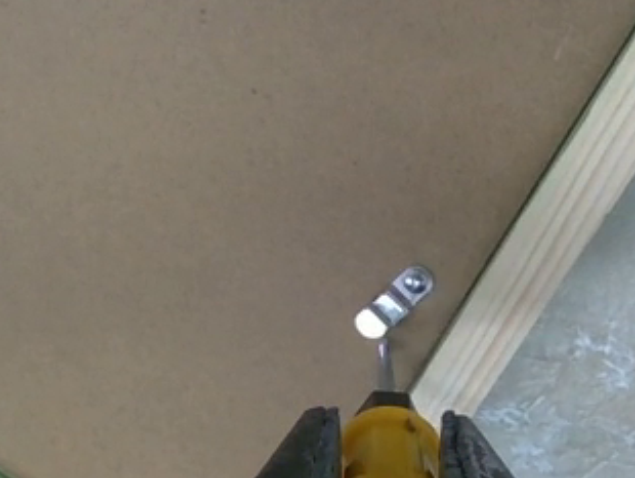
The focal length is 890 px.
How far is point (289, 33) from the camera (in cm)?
19.8
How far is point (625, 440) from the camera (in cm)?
22.4
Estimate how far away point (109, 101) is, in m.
0.211
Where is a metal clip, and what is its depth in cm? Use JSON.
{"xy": [392, 306], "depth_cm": 21.4}
